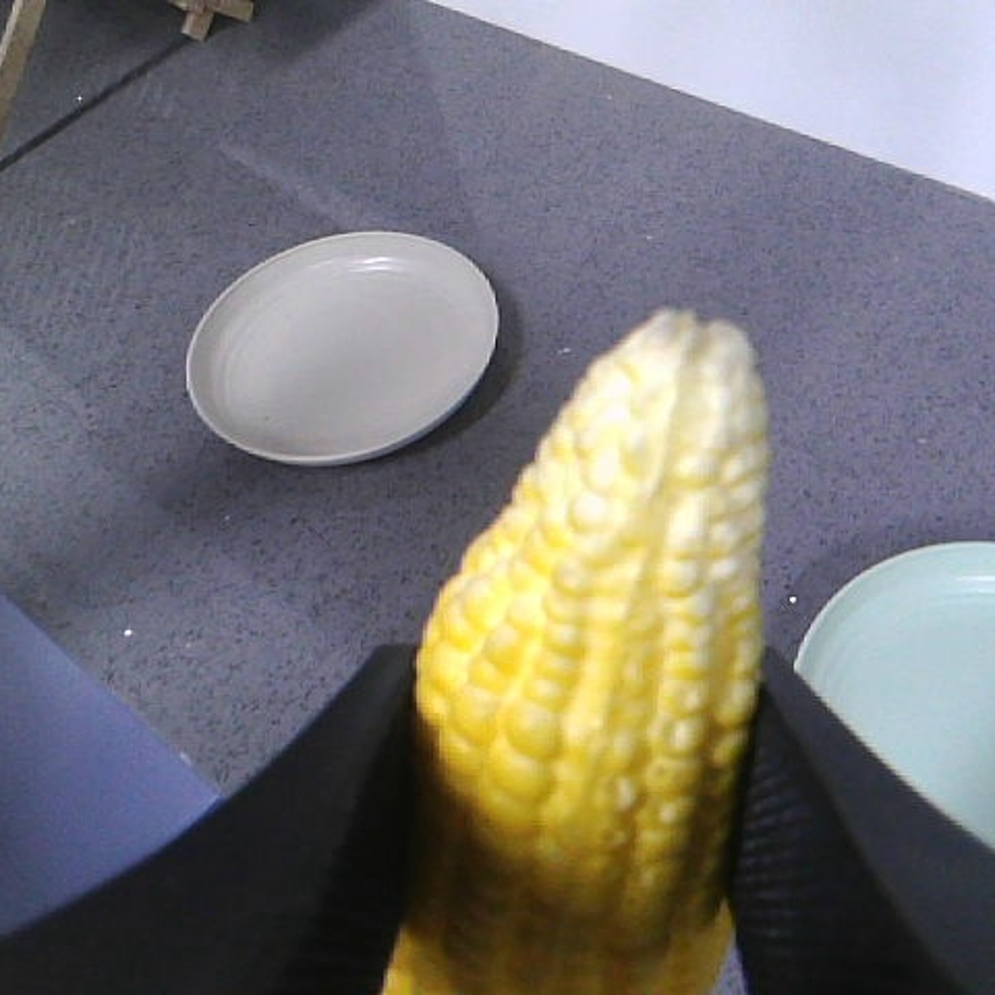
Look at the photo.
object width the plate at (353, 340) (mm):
208
